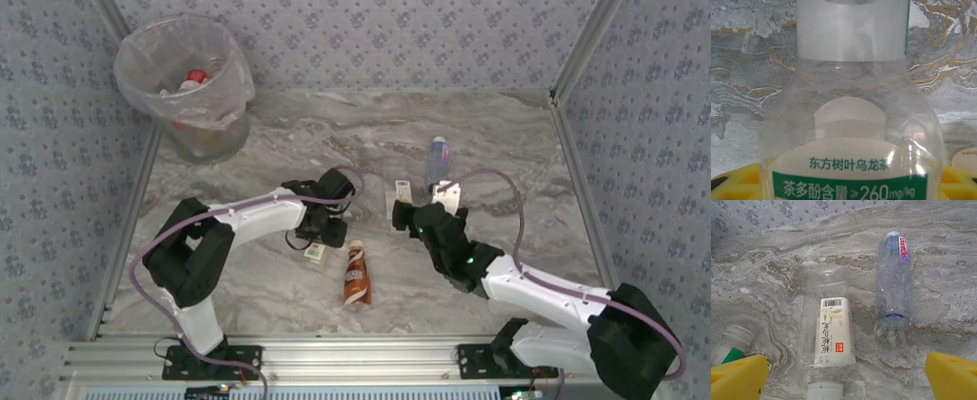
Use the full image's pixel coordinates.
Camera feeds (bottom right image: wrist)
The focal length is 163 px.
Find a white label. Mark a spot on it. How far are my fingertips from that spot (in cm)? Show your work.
Where the fingertips would meet: pixel (846, 361), depth ≈ 9.3 cm
White label: pixel (829, 333), depth ≈ 19.8 cm
Forward = object depth − fingertip depth = 19.8 − 9.3 = 10.5 cm
Right of the fingertips ≈ -2.0 cm
Down from the fingertips ≈ 0.5 cm
Distance = √(forward² + right² + down²) = √(10.5² + (-2.0)² + 0.5²) = 10.7 cm
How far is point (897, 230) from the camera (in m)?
0.37
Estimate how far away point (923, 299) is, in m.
0.25
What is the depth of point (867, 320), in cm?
25.3
